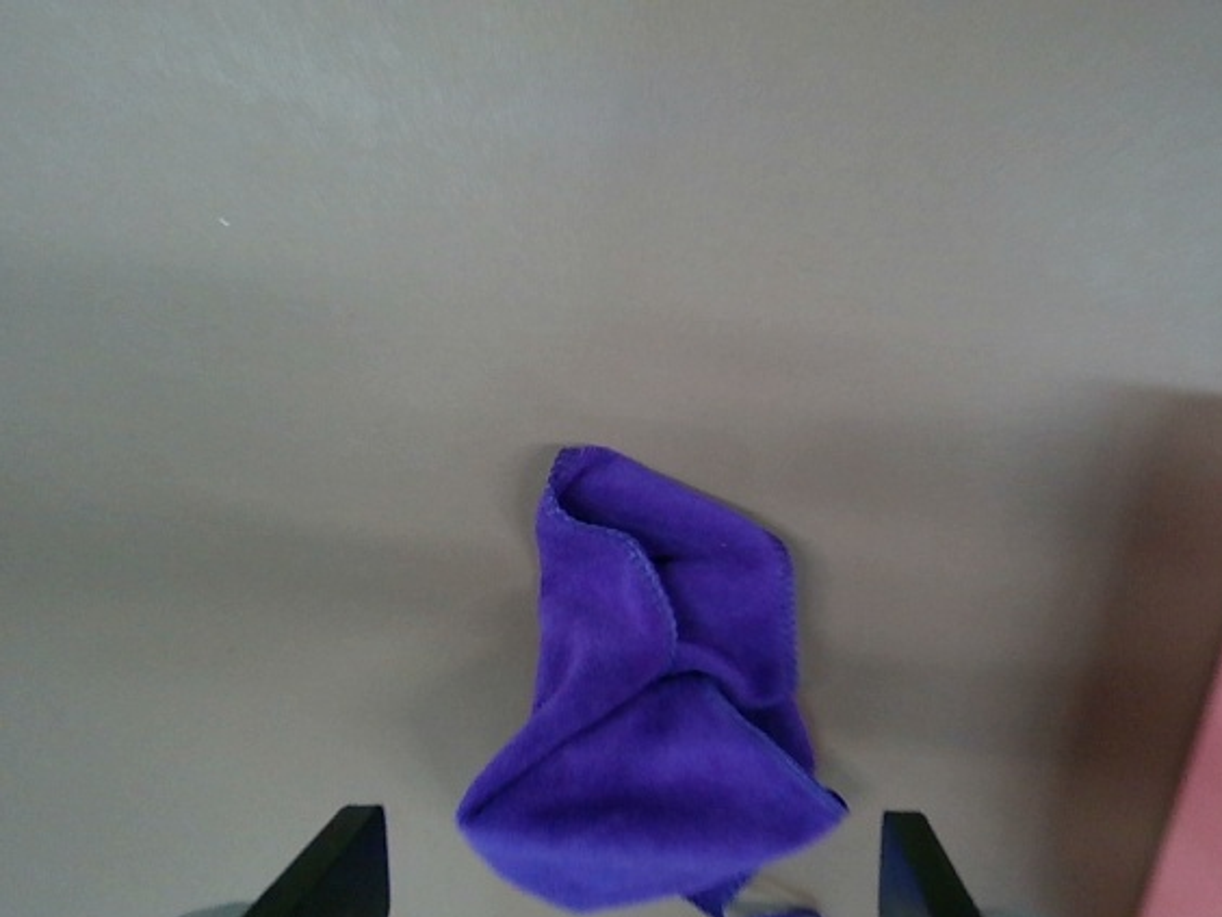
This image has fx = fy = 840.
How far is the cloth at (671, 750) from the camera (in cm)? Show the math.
Physical size ~ 15.2 cm
Edges: (631, 903), (734, 513)
Size in pixels = sqrt((734 - 631)**2 + (903 - 513)**2) = 403 px
Depth = focal length * physical size / size in pixels = 840 * 15.2 / 403 = 31.7 cm
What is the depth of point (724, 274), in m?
0.28
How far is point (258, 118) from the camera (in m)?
0.27
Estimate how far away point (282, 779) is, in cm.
34.0
